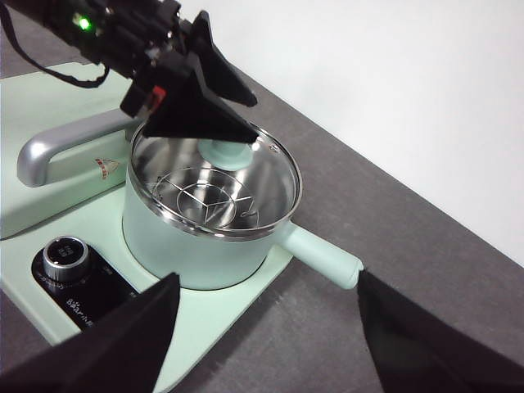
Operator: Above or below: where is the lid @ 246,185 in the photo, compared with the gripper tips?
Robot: Above
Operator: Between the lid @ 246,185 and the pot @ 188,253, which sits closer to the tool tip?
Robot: The pot
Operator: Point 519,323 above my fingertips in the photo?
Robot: No
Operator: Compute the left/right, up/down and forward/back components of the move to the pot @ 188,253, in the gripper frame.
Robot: 0.065 m to the left, then 0.080 m down, then 0.157 m forward
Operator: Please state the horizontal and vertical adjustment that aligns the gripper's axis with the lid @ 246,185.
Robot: 0.023 m to the left, then 0.057 m down
